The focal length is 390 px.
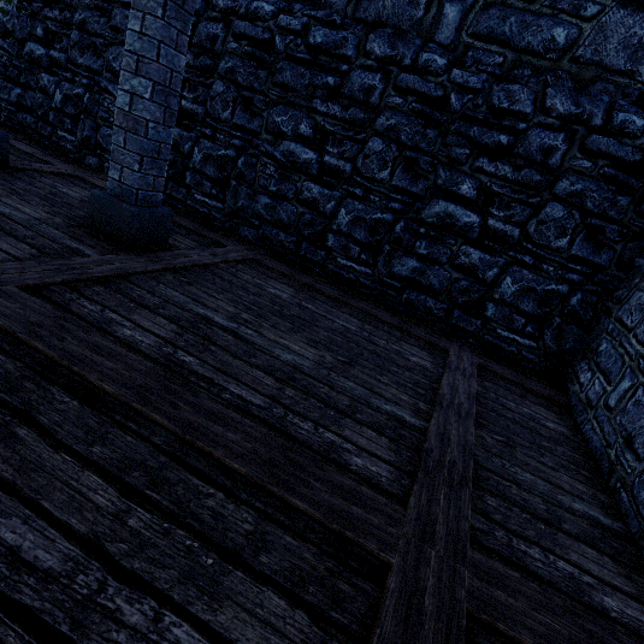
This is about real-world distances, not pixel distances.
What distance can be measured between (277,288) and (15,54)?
7.12 metres

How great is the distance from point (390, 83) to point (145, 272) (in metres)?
3.59

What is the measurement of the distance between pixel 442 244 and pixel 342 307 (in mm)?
1496

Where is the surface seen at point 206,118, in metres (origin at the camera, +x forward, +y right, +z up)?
(5.60, -1.60, 2.85)

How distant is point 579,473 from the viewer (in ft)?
8.88

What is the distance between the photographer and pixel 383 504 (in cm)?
178

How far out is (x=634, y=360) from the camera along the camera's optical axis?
10.3ft

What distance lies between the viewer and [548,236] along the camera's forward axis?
4.23 meters

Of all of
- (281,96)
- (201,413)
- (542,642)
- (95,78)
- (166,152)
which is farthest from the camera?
(95,78)

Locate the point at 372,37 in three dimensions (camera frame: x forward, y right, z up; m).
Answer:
(4.76, 0.63, 3.45)

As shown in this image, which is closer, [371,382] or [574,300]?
[371,382]

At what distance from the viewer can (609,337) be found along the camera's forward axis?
12.5 ft

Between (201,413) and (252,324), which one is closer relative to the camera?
(201,413)

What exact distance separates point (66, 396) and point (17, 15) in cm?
870

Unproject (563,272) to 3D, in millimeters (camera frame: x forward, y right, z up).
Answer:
(4214, 2744, 554)

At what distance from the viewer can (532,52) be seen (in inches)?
169

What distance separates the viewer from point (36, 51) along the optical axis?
687 cm

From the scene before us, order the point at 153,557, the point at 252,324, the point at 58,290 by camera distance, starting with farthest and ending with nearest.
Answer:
the point at 252,324 > the point at 58,290 > the point at 153,557

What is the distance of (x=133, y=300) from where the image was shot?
294 centimetres

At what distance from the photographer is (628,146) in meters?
3.87

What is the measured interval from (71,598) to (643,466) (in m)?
3.17

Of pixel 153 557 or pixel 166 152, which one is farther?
pixel 166 152

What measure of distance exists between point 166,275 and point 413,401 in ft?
7.93
